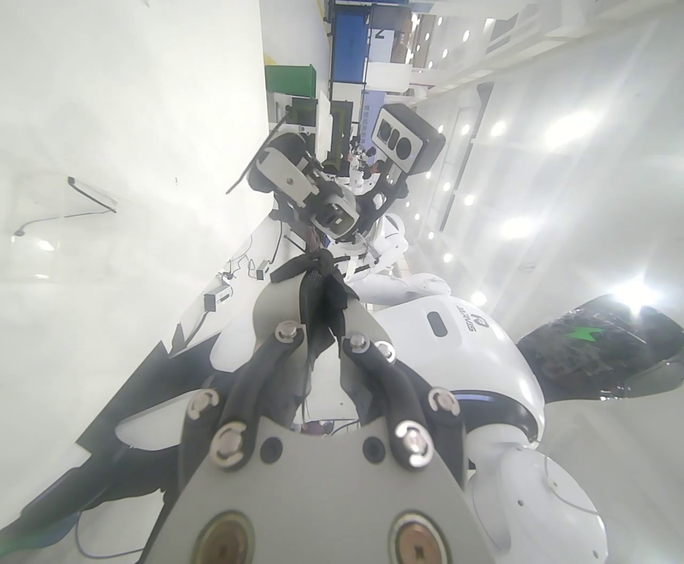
Measured from the camera, is the surface at (486,25) farther than the surface at (559,112)?
=> Yep
which is deeper the surface at (529,192) or the surface at (111,232)
Reply in plain English.
=> The surface at (529,192) is further.
Tell me the distance from the camera to the surface at (404,73). Reply in plain English.
=> Somewhere near 5.29 m.
Which is farther out, the surface at (401,86) or the surface at (354,363)? Reply in plain English.
=> I think the surface at (401,86).
I need the actual distance from the surface at (529,192) to the surface at (404,73), not the on-screen one. Reply in plain English.
=> Roughly 3.69 m in a straight line.
